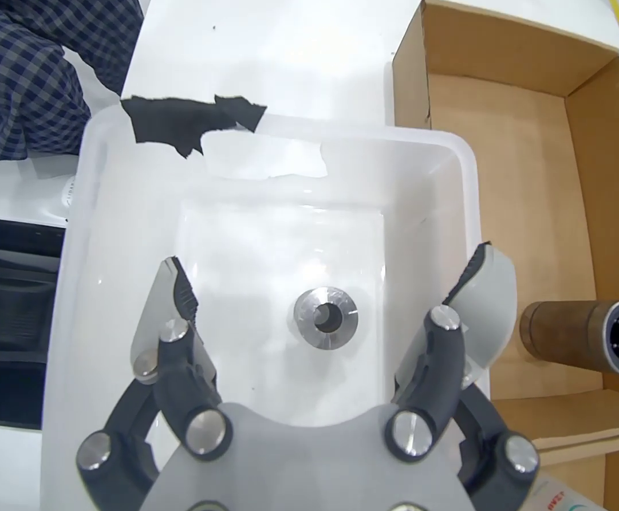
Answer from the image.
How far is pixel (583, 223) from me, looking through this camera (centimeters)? About 24.4 cm.
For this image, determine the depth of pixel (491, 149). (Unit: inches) I'd estimate 9.7 in.
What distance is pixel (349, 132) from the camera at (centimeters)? It's about 13.8 cm away.
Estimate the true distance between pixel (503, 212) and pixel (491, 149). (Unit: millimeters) Just about 63 mm.
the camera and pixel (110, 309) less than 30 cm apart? yes
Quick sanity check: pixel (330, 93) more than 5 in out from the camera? yes
